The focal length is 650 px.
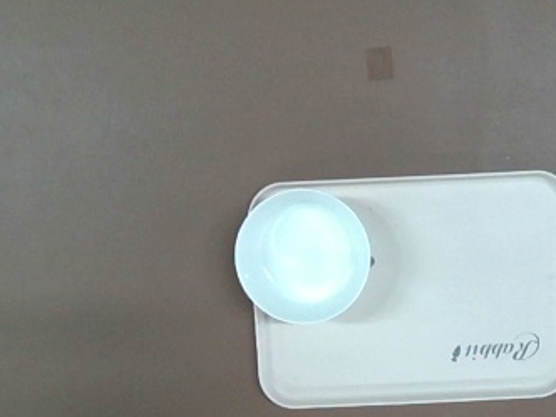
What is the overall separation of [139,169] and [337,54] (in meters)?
0.215

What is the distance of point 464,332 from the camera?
23.87 inches

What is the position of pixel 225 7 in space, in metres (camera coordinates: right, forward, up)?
(-0.046, 0.626, 0.183)

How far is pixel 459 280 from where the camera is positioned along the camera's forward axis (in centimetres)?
60.6

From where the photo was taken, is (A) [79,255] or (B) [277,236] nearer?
(B) [277,236]

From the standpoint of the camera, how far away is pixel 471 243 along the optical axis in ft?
1.981

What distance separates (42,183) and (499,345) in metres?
0.466

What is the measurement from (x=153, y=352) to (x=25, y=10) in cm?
33.9

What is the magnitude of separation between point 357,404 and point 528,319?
0.187 metres

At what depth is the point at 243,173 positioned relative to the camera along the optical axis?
0.628 metres

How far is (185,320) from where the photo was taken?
63.8 cm

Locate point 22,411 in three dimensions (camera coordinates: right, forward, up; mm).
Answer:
(-254, 658, -203)

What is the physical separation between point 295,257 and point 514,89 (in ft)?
0.842

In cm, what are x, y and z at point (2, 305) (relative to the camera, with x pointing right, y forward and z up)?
(-26.8, 65.7, -9.6)

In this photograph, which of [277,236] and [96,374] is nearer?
[277,236]

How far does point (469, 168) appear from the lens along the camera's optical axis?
60.4 centimetres

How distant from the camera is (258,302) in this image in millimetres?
575

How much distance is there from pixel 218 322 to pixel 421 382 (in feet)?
0.678

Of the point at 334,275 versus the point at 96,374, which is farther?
the point at 96,374

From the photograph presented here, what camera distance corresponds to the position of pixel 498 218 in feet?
1.969

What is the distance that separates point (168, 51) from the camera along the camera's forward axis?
633mm
